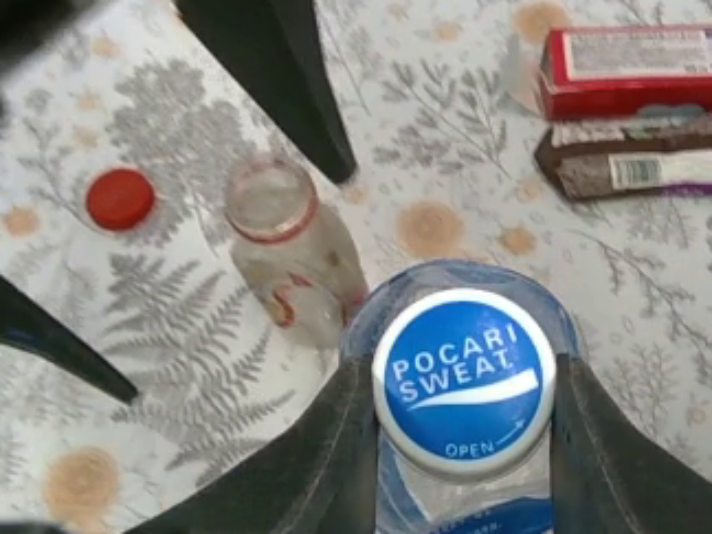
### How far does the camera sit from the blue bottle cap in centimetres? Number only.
12.9

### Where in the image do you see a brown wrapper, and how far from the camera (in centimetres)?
(636, 159), 51.0cm

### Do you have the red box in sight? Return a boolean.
true

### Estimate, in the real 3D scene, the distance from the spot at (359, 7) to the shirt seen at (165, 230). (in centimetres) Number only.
shirt not found

